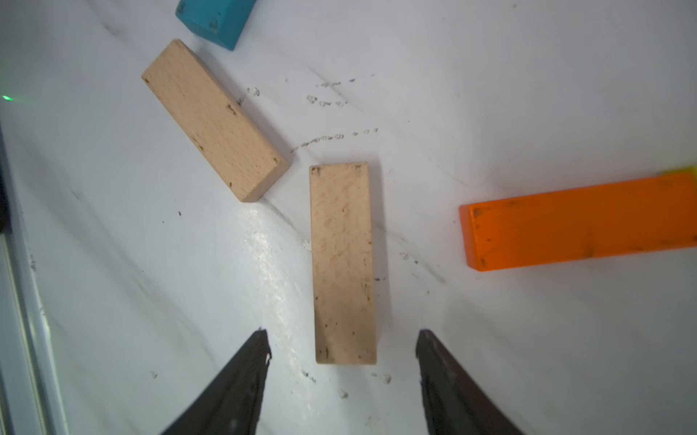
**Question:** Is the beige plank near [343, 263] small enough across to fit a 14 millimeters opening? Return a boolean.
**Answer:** False

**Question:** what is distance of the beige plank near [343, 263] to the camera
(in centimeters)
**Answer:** 11.6 centimeters

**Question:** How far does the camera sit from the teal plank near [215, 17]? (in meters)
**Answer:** 0.126 meters

